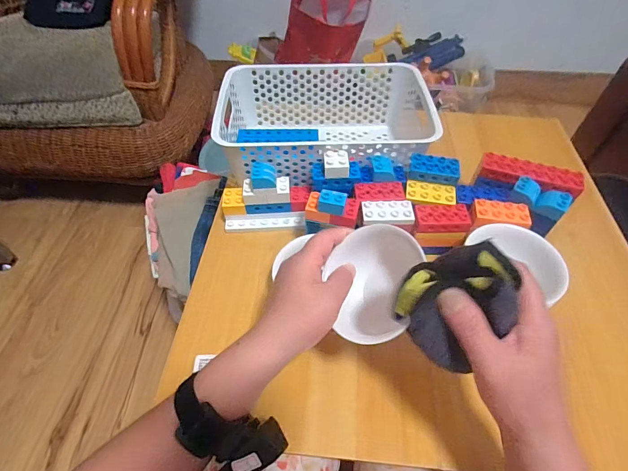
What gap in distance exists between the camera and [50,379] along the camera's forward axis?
2.828 feet

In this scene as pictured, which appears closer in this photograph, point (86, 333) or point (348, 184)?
point (348, 184)

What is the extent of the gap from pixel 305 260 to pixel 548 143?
54.8 cm

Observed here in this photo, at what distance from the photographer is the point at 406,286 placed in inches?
10.75

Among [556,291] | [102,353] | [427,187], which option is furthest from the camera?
[102,353]

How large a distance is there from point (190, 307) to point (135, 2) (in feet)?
2.497

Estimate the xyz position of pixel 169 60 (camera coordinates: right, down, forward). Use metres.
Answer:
(-0.411, -0.499, 1.021)

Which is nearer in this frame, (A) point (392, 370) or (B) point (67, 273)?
(A) point (392, 370)

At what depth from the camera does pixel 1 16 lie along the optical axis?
113.0 cm

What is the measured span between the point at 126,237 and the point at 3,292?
0.338m

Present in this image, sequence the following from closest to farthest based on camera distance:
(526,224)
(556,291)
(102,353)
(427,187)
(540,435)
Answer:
(540,435) → (556,291) → (526,224) → (427,187) → (102,353)

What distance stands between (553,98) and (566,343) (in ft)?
4.576

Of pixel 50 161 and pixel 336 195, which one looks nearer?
pixel 336 195

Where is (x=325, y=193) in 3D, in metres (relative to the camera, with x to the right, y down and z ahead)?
(0.014, -0.050, 0.429)

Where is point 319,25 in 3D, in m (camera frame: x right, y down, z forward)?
(0.016, -0.652, 1.114)

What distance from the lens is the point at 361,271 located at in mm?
378

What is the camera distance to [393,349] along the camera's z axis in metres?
0.417

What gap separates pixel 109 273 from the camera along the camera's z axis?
103.9cm

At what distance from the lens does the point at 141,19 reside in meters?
0.823

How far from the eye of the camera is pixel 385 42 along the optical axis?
132.5 centimetres

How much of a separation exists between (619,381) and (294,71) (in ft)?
1.974

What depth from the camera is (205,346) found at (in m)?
0.422

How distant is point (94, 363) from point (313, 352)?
74.6cm
